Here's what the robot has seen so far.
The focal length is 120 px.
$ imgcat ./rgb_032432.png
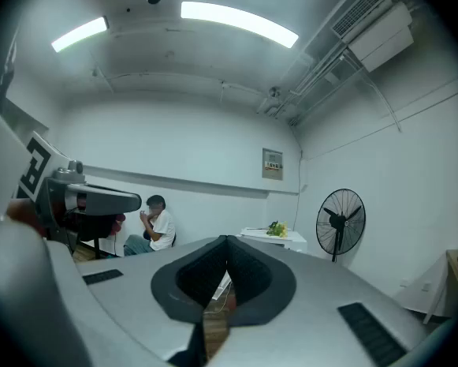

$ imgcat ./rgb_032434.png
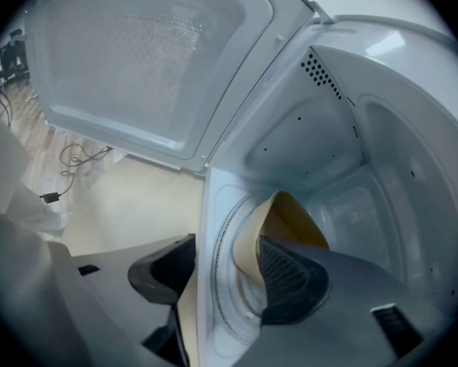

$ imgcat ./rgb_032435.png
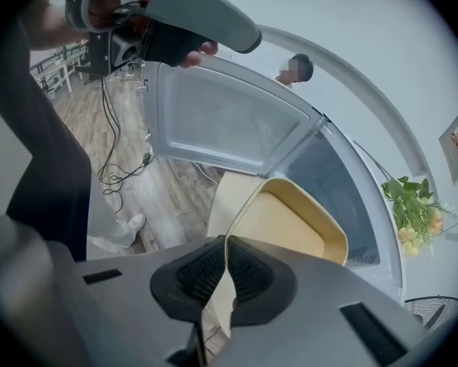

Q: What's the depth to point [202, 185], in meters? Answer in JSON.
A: {"value_m": 1.14}
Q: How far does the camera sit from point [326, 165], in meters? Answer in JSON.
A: {"value_m": 0.37}
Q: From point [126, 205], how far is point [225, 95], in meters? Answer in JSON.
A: {"value_m": 1.12}
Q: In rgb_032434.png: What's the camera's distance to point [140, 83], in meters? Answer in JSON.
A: {"value_m": 0.08}
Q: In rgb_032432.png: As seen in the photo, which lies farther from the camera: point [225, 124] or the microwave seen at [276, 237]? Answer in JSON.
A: {"value": "point [225, 124]"}
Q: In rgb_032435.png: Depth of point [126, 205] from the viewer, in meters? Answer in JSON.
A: {"value_m": 0.81}
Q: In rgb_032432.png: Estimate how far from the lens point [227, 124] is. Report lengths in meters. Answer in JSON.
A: {"value_m": 1.94}
